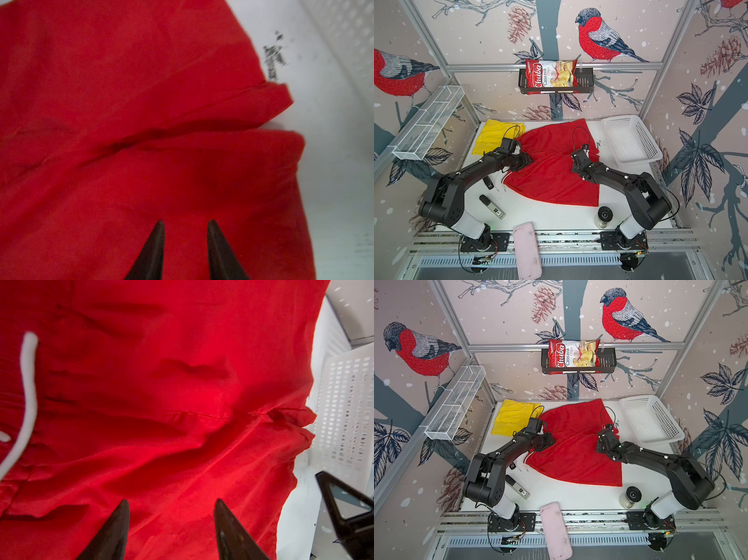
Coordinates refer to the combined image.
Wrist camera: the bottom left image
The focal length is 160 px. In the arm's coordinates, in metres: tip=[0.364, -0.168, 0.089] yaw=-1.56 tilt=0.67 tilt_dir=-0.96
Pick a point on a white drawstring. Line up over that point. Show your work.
White drawstring: pixel (27, 388)
Spot straight below the gripper: (132, 469)
Offset right in the picture: about -0.069 m
Offset up in the picture: about 0.068 m
Picture right, in the arm's axes = (cos(yaw), sin(yaw)) = (cos(-1.56), sin(-1.56)) = (0.011, -1.000)
Picture up, in the arm's axes = (-sin(yaw), cos(yaw)) = (1.000, 0.011)
Move = offset right * picture right + offset up * picture up = -0.069 * (0.011, -1.000) + 0.068 * (1.000, 0.011) = (0.067, 0.070) m
New position = tip + move = (0.364, -0.168) + (0.067, 0.070) = (0.431, -0.098) m
Length of the move = sqrt(0.067^2 + 0.070^2) = 0.097 m
Already lined up (within 0.02 m)? 0.097 >= 0.02, so no
